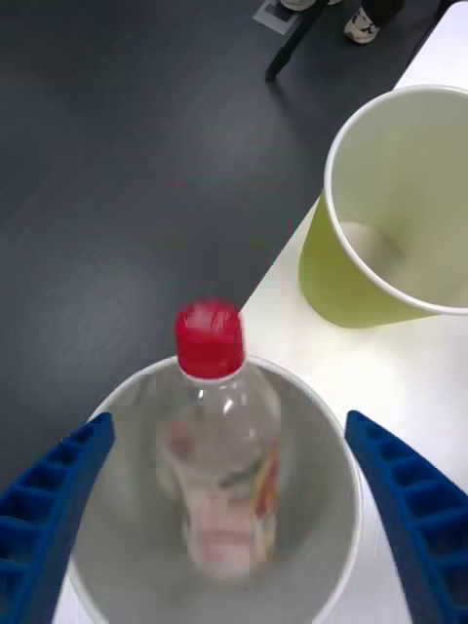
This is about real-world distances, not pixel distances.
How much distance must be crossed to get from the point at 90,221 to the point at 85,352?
1.537 feet

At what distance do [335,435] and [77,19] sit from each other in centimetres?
194.1

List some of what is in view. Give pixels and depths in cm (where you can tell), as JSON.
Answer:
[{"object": "green bin", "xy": [352, 284], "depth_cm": 34.2}, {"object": "gray bin", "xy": [327, 414], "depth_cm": 27.6}, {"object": "plastic bottle", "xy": [219, 468]}]

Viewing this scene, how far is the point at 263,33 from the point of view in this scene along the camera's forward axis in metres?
1.55

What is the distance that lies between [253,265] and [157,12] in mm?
1162

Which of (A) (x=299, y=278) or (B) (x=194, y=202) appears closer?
(A) (x=299, y=278)

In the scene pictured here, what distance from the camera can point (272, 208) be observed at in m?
1.39

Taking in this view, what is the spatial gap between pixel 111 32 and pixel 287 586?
1914 millimetres

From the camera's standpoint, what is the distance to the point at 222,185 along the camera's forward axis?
1406 millimetres

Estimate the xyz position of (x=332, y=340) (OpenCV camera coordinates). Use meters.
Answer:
(0.137, 0.036, 0.524)

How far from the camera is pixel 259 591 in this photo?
0.30m

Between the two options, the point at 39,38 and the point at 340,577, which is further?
the point at 39,38

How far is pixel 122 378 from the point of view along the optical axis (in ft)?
4.10

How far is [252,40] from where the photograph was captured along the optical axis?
1.55 m

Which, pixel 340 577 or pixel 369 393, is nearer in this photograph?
pixel 340 577

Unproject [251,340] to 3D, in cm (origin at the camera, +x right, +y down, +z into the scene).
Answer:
(2.5, 3.6, 52.0)

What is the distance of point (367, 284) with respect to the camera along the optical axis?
315 millimetres

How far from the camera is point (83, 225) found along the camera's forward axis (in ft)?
4.47
